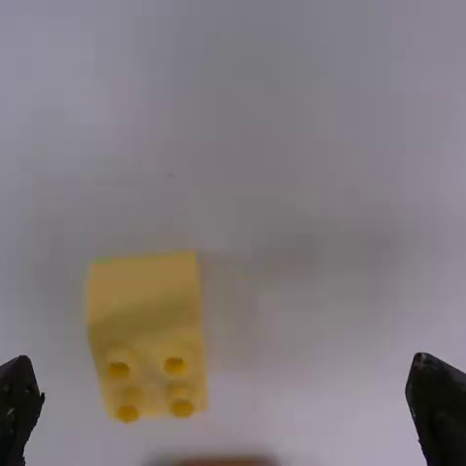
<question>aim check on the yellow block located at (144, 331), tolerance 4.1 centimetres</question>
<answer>yes</answer>
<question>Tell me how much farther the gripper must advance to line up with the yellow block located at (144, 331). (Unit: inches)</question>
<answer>I'd say 0.3 inches.</answer>
